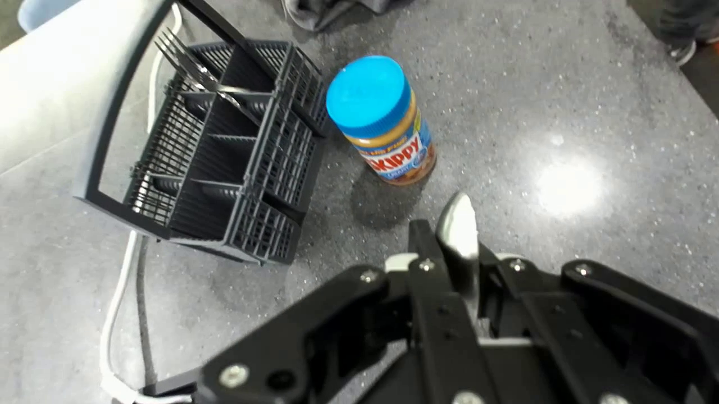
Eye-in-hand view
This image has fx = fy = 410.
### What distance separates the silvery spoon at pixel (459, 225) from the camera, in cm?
15.5 cm

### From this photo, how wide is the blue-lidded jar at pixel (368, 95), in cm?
6.4 cm

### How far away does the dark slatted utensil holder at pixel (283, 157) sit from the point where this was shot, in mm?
420 mm

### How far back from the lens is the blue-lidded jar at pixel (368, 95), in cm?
33.3 cm

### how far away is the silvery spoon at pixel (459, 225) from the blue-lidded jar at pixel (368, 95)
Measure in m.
0.204 m

